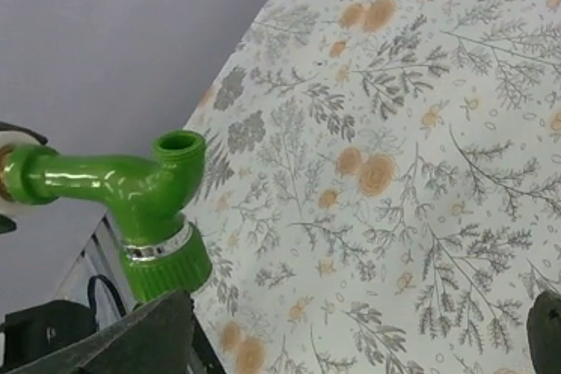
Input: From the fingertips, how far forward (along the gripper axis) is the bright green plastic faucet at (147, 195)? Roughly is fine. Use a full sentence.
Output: The fingertips would draw level with the bright green plastic faucet at (147, 195) after a forward move of 8 cm.
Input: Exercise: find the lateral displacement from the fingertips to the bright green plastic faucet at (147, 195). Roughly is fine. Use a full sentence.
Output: Measured sideways from the fingers, the position of the bright green plastic faucet at (147, 195) is 8 cm to the left.
